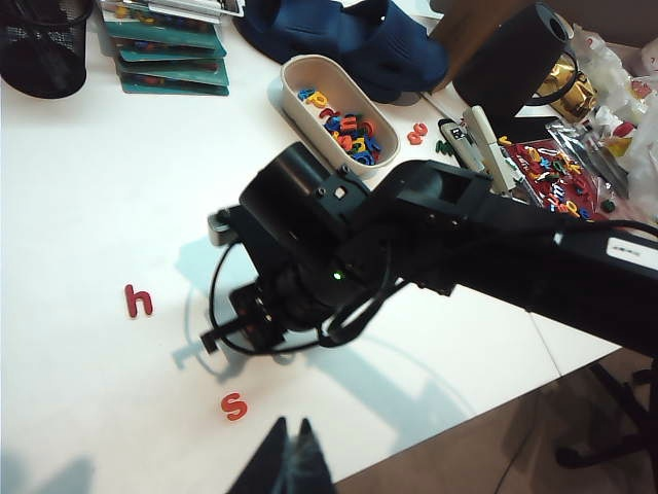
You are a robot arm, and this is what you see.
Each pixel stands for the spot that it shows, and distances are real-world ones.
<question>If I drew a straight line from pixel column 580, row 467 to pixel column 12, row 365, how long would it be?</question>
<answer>157.0 cm</answer>
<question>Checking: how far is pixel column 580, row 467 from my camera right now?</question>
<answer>143.7 cm</answer>
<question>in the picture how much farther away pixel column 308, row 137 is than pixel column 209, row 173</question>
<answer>9.0 cm</answer>
